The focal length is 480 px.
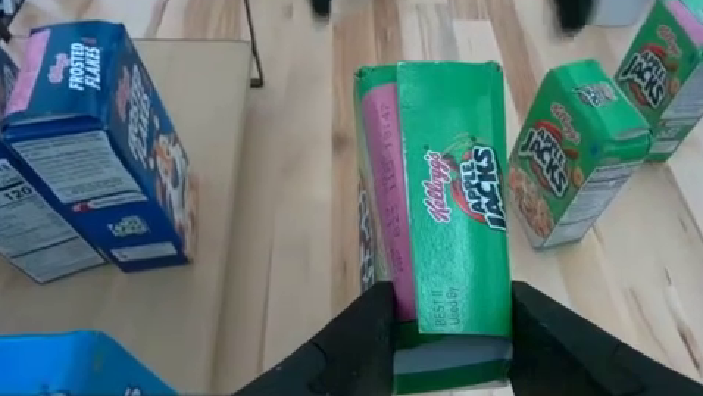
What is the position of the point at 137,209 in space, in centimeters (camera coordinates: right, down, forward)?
(-11.0, 0.7, 25.9)

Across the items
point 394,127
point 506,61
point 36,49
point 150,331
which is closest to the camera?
point 394,127

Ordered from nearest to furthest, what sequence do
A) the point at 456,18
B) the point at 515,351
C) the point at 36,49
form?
the point at 515,351 → the point at 36,49 → the point at 456,18

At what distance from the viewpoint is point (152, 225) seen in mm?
272

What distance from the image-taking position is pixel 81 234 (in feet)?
0.885

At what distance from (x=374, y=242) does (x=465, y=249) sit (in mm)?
23

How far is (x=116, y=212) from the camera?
0.845ft

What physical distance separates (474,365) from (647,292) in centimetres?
31.7

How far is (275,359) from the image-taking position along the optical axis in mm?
319

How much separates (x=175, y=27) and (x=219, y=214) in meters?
0.290

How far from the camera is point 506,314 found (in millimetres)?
92

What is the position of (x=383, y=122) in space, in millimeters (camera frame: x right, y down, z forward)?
(8, -17, 112)

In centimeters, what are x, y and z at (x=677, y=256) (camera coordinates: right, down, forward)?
(26.3, 4.7, 35.6)

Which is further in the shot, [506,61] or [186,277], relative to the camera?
[506,61]

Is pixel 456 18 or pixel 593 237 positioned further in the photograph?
pixel 456 18

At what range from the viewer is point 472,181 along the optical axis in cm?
10.3

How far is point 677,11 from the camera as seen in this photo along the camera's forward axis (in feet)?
1.125

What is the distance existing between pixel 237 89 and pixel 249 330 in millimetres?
199

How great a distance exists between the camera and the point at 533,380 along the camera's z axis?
80 mm

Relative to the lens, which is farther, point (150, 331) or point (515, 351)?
point (150, 331)

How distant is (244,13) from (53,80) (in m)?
0.360

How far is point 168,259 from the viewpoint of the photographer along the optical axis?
0.301 m

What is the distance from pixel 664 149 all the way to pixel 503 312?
40.1 centimetres
